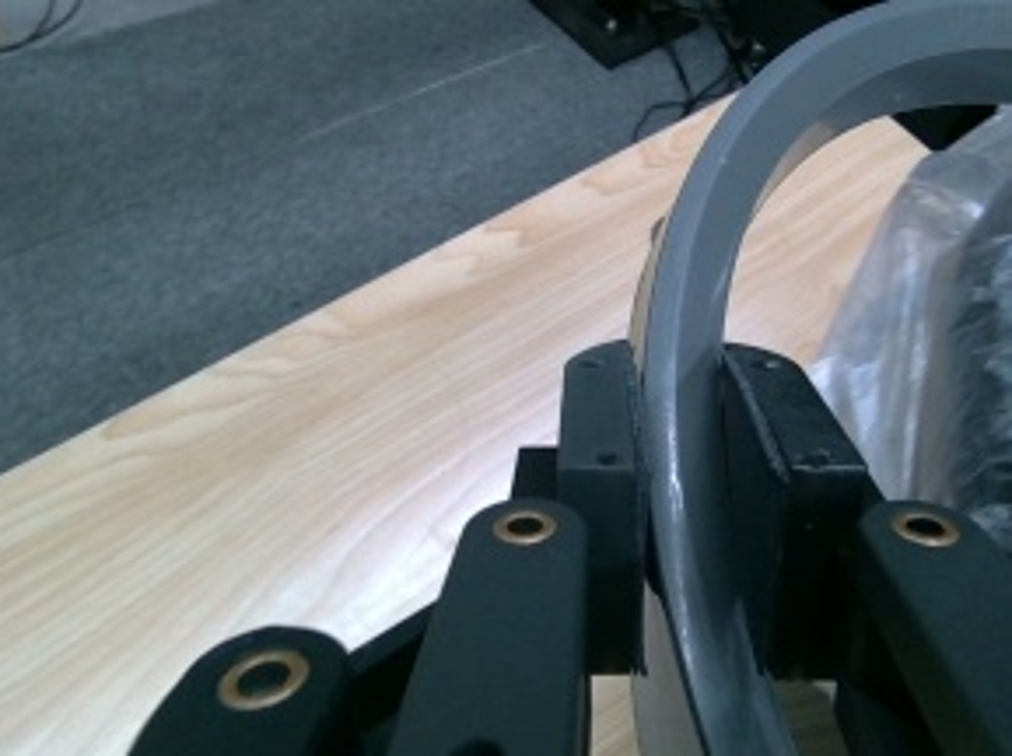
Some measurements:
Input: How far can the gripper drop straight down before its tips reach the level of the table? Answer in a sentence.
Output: The drop is 27.8 centimetres.
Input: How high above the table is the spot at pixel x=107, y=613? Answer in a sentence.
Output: It's 0.0 centimetres up.
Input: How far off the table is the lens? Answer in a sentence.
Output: It's 37.5 centimetres up.
